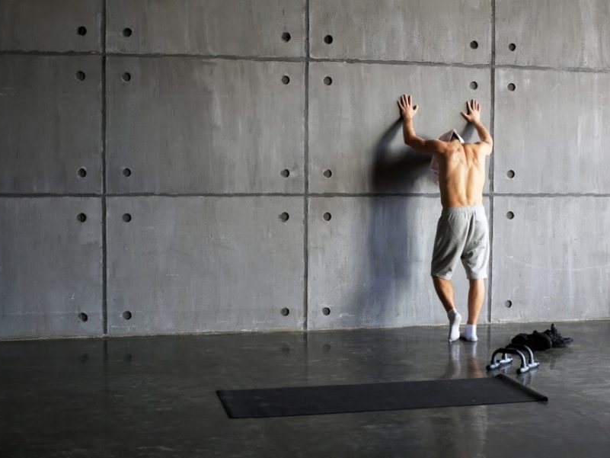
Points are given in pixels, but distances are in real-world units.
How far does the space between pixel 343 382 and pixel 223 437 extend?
1.38 meters

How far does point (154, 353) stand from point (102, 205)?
141cm

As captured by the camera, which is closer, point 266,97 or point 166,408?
point 166,408

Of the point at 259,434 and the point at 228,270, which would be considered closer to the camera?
the point at 259,434

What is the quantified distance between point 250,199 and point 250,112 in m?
0.76

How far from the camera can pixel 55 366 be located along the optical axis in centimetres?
583

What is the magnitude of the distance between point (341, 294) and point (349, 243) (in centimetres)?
47

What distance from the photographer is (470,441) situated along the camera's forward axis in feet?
13.8

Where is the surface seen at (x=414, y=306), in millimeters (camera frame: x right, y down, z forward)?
(1016, 720, 7459)

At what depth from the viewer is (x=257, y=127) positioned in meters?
7.10

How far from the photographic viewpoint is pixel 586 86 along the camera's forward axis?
773cm

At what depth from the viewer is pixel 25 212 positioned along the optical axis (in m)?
6.78

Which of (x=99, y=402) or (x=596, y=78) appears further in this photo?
(x=596, y=78)

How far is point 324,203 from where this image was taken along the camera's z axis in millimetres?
7264

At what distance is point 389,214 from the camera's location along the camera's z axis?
739cm

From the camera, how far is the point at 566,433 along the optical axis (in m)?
4.35

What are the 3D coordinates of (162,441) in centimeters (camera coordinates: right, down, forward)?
(-74, 110, 420)

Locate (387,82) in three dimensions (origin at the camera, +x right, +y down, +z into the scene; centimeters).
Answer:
(75, -133, 730)

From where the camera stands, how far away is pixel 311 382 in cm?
545

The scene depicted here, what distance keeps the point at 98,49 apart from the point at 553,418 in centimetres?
466

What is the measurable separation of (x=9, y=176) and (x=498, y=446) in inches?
181
